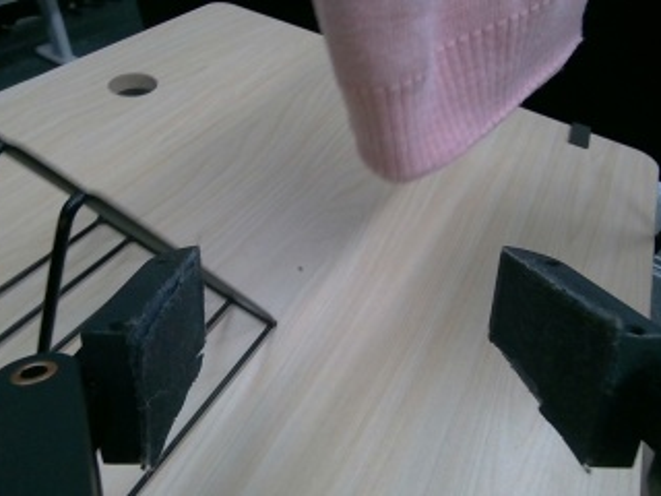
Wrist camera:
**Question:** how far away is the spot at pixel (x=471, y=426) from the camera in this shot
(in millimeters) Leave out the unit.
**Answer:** 269

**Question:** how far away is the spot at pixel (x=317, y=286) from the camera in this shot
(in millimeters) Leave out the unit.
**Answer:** 321

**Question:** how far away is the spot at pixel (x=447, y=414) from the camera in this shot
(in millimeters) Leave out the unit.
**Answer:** 272

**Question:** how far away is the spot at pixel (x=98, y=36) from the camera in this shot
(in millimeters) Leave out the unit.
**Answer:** 2002

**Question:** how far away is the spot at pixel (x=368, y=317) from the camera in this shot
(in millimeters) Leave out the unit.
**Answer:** 310

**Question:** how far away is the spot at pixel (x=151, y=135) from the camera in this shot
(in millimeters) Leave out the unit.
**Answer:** 414

